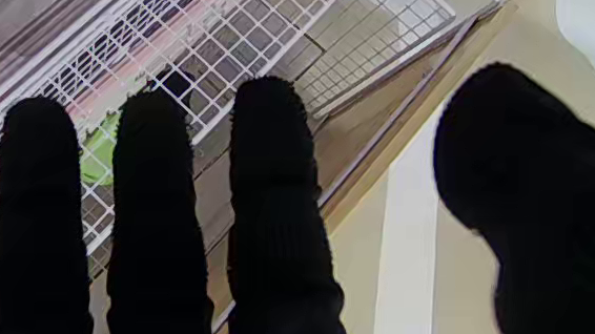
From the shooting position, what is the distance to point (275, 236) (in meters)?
0.104

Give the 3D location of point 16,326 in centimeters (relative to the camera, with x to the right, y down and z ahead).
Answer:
(-4.6, 2.7, 9.0)

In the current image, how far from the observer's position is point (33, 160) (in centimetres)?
10.6

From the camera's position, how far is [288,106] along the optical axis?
0.119 metres

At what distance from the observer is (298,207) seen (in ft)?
0.356

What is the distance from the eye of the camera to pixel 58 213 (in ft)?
0.338

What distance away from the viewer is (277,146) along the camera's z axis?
0.113 meters

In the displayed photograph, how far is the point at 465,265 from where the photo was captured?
65.0 cm

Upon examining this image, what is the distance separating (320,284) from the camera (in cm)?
10.2

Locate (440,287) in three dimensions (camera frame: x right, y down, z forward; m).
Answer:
(0.140, 0.121, 0.631)

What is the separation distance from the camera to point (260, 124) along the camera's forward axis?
115 millimetres

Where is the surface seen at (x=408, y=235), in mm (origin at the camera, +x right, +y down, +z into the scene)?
(111, 71, 641)
